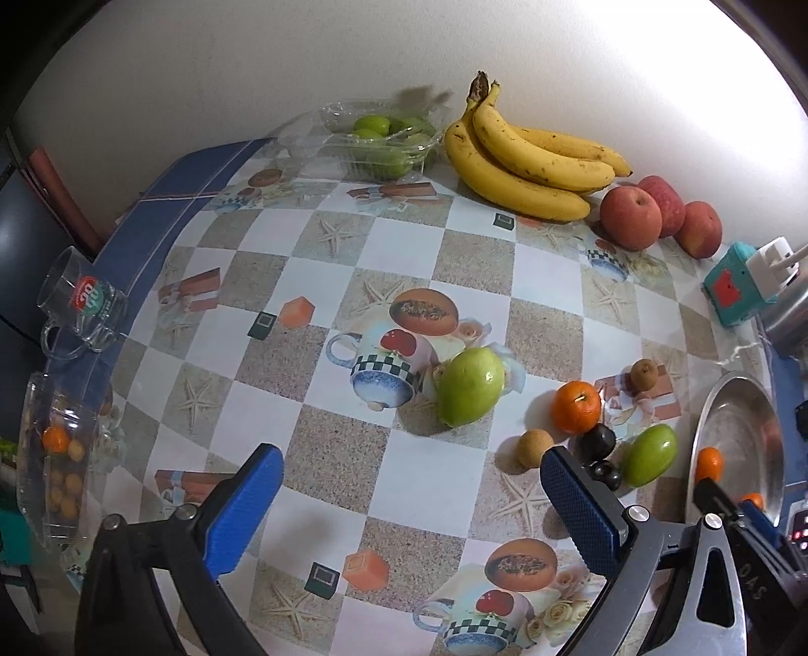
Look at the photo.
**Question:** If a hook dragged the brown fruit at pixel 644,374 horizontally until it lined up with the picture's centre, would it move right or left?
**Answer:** left

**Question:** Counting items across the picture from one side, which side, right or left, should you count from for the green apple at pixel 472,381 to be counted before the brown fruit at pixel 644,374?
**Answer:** left

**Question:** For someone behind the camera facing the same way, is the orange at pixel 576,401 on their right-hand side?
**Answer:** yes

